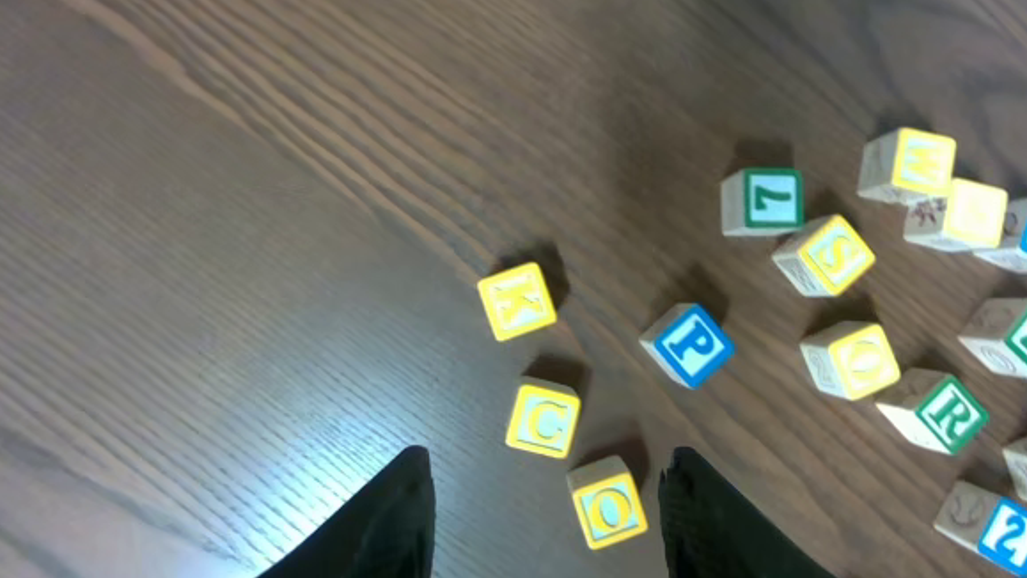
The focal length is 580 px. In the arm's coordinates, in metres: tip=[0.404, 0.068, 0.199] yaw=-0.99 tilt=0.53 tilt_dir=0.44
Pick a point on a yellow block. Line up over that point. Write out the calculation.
Yellow block: pixel (513, 291)
Spot straight below the gripper: (508, 366)
Error right in the picture ~ 0.002 m
Error up in the picture ~ 0.037 m
Picture right, in the arm's axes = (cos(yaw), sin(yaw)) = (cos(-0.99), sin(-0.99)) = (0.549, -0.836)
Picture up, in the arm's axes = (-sin(yaw), cos(yaw)) = (0.836, 0.549)
Move = error right * picture right + error up * picture up = 0.002 * (0.549, -0.836) + 0.037 * (0.836, 0.549) = (0.032, 0.019) m
Target = tip + move = (0.404, 0.068) + (0.032, 0.019) = (0.436, 0.087) m
Length of the move = sqrt(0.032**2 + 0.019**2) = 0.037 m
Already lined up (within 0.02 m)? 0.037 >= 0.02, so no
